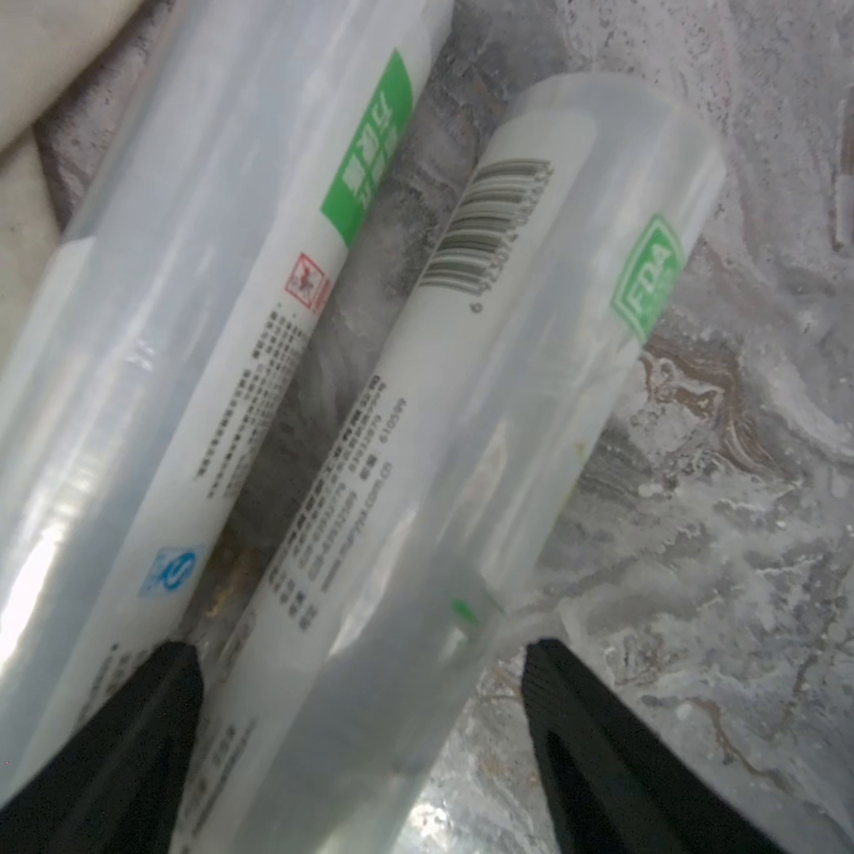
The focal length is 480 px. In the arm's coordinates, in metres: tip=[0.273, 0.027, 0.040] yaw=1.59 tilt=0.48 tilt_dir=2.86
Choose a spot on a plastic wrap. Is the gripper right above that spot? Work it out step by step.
Plastic wrap: pixel (503, 369)
Going straight down, the gripper lands at: (365, 672)
Error right in the image ≈ 0.022 m
Error up in the image ≈ 0.056 m
Image right, in the arm's axes = (cos(yaw), sin(yaw)) = (cos(1.59), sin(1.59)) = (-0.019, 1.000)
Image up, in the arm's axes = (-sin(yaw), cos(yaw)) = (-1.000, -0.019)
Move = error right × image right + error up × image up = 0.022 × (-0.019, 1.000) + 0.056 × (-1.000, -0.019) = (-0.056, 0.021) m
Target = tip + move = (0.273, 0.027) + (-0.056, 0.021) = (0.217, 0.048) m
Length of the move = √((-0.056)² + 0.021²) = 0.060 m
Lined up (within 0.02 m)? 0.060 ≥ 0.02, so no
